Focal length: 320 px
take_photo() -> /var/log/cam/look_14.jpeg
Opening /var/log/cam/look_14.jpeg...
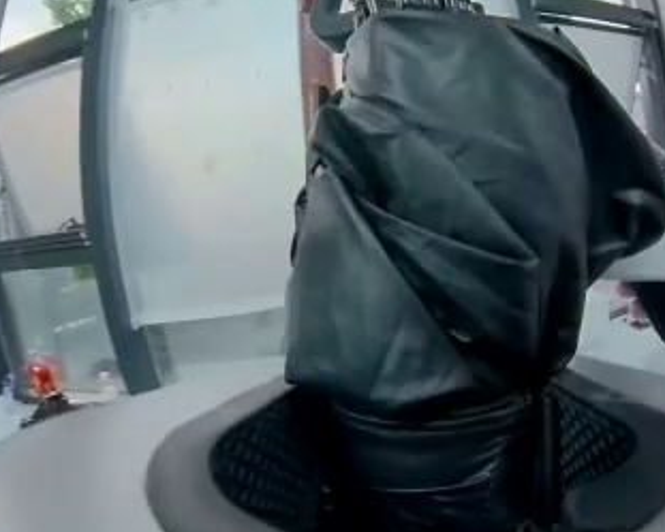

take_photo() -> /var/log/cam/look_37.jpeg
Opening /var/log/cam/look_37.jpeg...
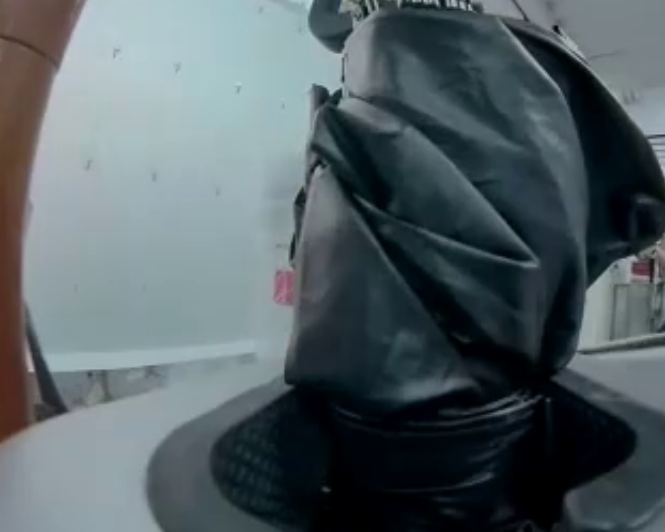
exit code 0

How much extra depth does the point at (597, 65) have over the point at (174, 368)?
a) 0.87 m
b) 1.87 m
a
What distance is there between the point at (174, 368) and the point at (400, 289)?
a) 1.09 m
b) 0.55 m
a
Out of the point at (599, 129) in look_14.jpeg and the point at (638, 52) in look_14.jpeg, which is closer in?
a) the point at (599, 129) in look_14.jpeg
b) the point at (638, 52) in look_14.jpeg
a
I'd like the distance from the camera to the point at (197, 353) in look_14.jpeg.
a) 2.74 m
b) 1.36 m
b
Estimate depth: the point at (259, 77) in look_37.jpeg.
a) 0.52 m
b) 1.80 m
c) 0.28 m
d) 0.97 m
d
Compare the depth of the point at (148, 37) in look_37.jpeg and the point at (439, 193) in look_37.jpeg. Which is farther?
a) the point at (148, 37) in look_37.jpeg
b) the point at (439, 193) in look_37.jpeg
a
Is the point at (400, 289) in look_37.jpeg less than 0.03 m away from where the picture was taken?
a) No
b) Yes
a
